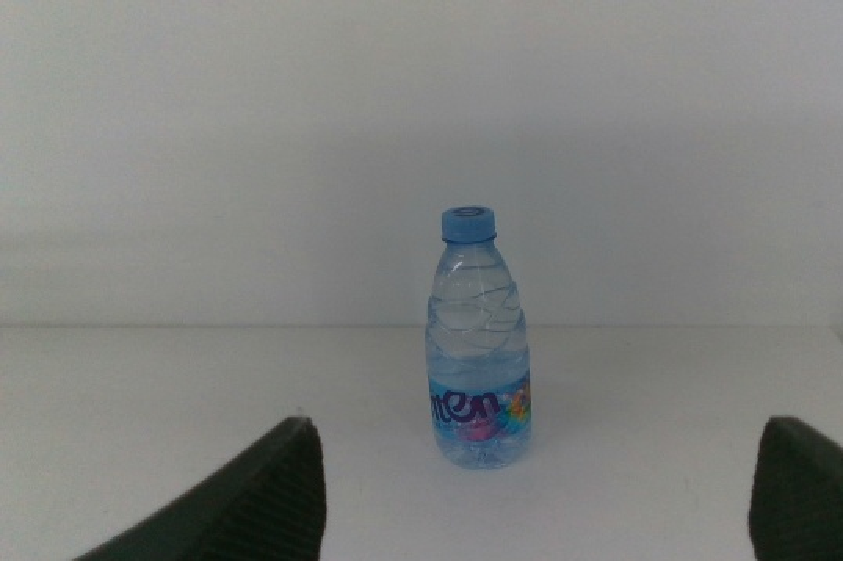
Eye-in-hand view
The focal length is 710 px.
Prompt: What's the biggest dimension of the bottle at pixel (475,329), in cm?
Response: Maybe 16.6cm.

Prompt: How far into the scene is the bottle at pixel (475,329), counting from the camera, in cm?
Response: I'd estimate 42.3cm.

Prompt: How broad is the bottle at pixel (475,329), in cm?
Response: 6.3cm wide.

